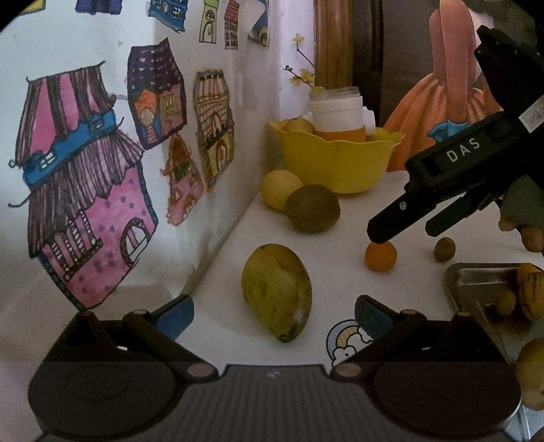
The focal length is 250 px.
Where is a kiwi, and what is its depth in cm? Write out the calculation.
Position in the image: (312, 207)
Edge pixels: (290, 220), (336, 197)
Span in pixels = sqrt((336 - 290)^2 + (220 - 197)^2) = 51 px
Actual span: about 6.1 cm
Depth = focal length * actual span / span in pixels = 250 * 6.1 / 51 = 29.9 cm
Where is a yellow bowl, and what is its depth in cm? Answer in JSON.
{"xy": [344, 166], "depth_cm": 32.0}
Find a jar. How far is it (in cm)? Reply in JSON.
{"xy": [337, 109], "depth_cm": 31.1}
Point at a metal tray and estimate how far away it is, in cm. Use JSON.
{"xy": [473, 286], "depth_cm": 20.6}
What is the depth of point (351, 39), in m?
0.358
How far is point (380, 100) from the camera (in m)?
0.580
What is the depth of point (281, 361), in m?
0.160
